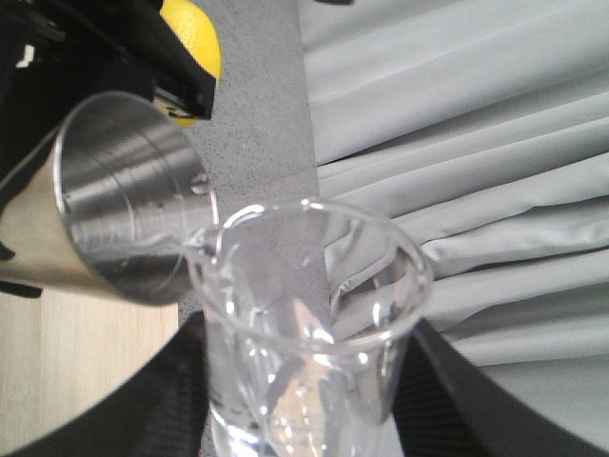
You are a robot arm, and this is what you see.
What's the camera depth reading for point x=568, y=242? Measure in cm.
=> 48.6cm
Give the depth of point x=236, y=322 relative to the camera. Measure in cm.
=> 8.9cm
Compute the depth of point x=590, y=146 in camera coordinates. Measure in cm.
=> 50.8cm
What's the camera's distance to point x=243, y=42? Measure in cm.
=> 53.0cm
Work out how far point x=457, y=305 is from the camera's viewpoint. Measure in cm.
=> 51.5cm
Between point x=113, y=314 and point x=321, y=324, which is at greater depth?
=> point x=113, y=314
